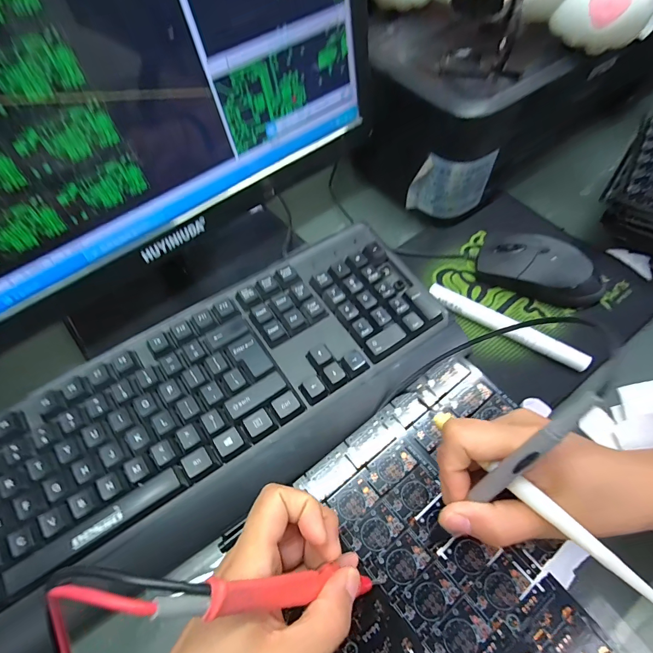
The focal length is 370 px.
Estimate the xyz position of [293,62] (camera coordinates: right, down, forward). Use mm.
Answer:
(-24, -198, 303)

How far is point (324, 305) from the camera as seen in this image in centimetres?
31.7

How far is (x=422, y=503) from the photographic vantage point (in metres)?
0.243

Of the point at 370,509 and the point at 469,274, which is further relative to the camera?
the point at 469,274

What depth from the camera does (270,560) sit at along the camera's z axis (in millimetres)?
172

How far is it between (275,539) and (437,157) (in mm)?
337

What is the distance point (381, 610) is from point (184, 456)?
0.529 ft

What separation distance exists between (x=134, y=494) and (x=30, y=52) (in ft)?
0.853

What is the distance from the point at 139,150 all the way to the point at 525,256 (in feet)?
1.549

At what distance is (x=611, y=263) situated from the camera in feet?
1.186

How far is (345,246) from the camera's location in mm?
353

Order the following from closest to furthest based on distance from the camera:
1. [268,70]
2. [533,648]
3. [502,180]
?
[533,648] < [268,70] < [502,180]

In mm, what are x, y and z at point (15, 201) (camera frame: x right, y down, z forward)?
(-189, -75, 242)

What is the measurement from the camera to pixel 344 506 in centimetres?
24.5

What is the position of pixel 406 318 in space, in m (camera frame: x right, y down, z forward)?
(0.068, -0.005, 0.311)

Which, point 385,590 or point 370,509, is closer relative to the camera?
point 385,590

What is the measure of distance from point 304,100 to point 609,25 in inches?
9.87

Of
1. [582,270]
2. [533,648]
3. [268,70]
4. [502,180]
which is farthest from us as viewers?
[502,180]

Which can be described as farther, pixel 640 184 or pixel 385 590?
pixel 640 184

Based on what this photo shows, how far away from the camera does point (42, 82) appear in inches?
8.79

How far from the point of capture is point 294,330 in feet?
1.004

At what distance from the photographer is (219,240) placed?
0.411 meters

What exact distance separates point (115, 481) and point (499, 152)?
1.378ft
